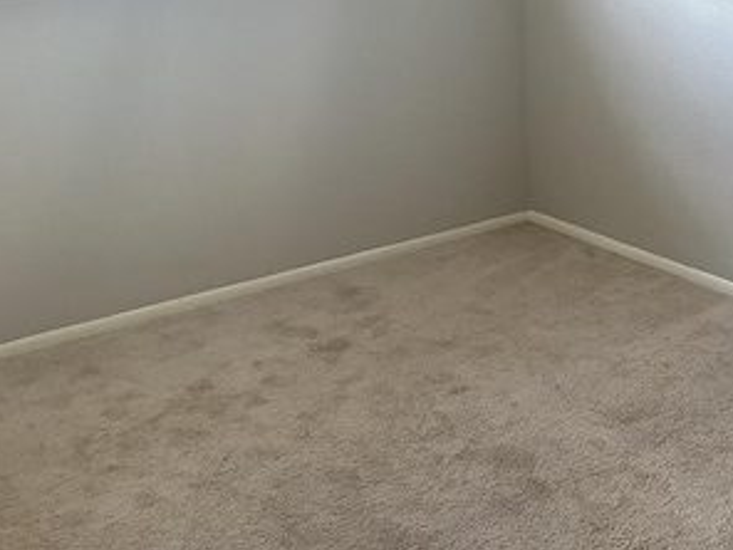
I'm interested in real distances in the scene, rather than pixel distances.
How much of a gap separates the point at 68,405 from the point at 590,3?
78.6 inches

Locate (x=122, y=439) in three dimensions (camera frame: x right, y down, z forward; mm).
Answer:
(-565, 381, 2797)

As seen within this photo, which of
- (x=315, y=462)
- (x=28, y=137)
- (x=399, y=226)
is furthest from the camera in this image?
(x=399, y=226)

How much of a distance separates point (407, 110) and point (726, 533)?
6.43ft

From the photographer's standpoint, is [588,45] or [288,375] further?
[588,45]

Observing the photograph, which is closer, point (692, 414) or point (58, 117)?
point (692, 414)

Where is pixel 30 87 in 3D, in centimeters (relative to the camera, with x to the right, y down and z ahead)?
(-90, -51, 313)

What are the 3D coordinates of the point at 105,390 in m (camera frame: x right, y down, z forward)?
(-0.66, 0.29, 3.05)

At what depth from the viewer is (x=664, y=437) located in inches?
101

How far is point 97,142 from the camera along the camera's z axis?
3.26 metres

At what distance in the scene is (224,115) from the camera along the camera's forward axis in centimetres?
342

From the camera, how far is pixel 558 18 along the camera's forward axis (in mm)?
3712

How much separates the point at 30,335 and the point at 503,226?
1.64 metres

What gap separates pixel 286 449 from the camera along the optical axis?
8.80ft

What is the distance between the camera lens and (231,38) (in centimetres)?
337

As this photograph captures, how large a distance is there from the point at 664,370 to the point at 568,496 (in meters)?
0.65

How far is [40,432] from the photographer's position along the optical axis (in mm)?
2867

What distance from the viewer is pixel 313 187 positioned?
12.0 ft

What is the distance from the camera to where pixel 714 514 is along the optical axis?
227cm

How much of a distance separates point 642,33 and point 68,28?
1.70 meters

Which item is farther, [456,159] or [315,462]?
[456,159]

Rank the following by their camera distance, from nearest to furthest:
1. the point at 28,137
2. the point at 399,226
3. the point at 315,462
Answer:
the point at 315,462 < the point at 28,137 < the point at 399,226

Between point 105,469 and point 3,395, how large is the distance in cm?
54
